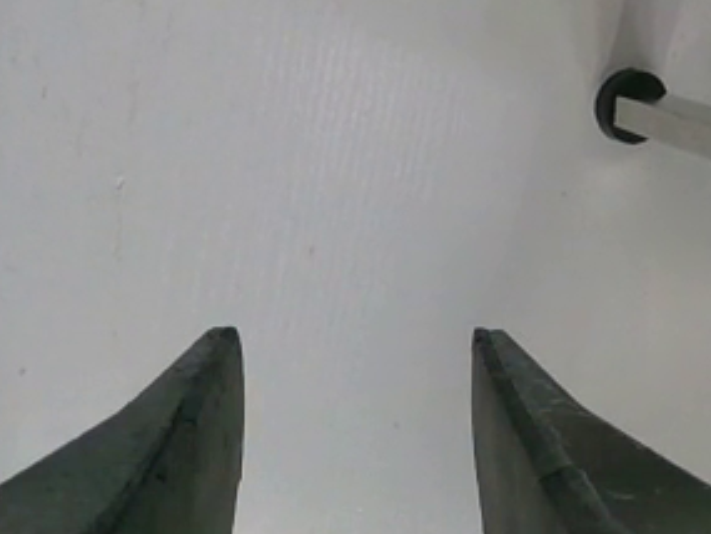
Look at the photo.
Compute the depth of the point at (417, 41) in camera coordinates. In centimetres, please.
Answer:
Maybe 28.2 centimetres.
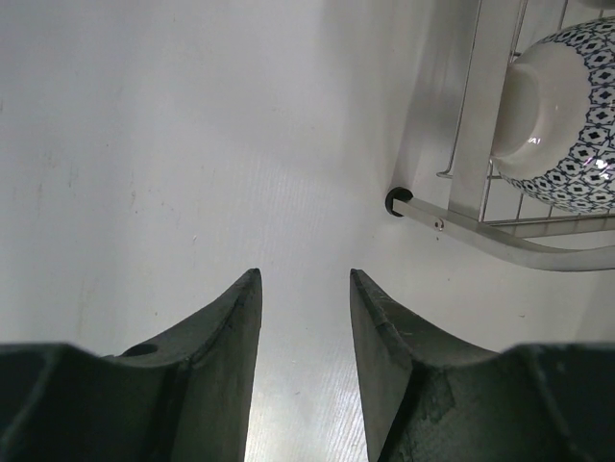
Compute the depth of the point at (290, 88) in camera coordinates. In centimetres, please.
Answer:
Maybe 24.8 centimetres.
